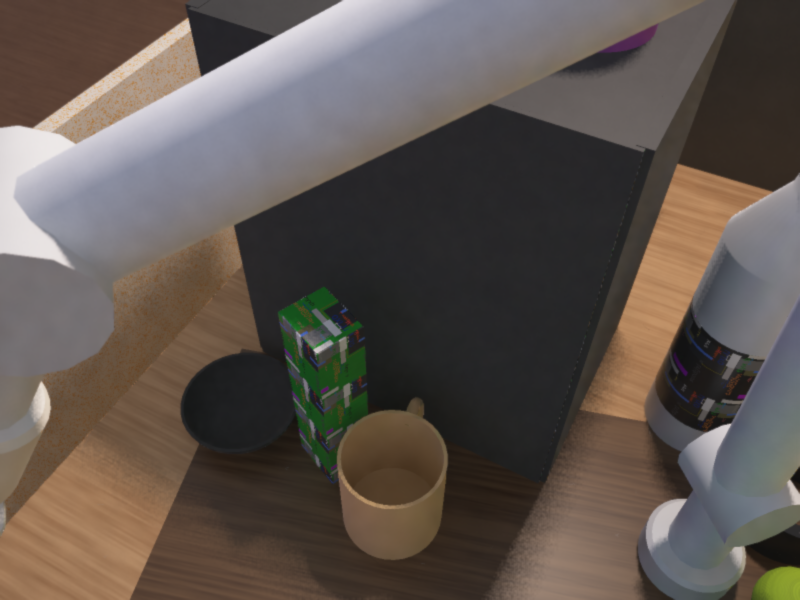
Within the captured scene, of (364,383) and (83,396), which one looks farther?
(83,396)

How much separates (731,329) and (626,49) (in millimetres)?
240

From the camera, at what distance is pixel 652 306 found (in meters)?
0.816

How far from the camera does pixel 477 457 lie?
0.691 meters

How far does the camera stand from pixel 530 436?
2.061 feet

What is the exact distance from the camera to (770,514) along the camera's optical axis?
488mm

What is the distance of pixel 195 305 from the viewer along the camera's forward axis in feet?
3.362

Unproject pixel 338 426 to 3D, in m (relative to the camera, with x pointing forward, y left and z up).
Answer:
(0.608, 0.051, -0.104)

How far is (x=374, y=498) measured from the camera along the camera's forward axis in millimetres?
659

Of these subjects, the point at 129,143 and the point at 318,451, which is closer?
the point at 129,143

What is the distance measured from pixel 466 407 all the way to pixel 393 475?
96 mm

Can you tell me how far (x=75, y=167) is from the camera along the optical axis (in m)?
0.232

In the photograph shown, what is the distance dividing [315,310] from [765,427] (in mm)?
308

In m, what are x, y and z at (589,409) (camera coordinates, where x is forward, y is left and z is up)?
(0.728, -0.186, -0.108)

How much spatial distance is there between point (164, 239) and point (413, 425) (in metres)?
0.406

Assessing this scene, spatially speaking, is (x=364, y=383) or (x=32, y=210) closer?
(x=32, y=210)

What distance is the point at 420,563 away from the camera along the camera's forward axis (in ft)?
2.049
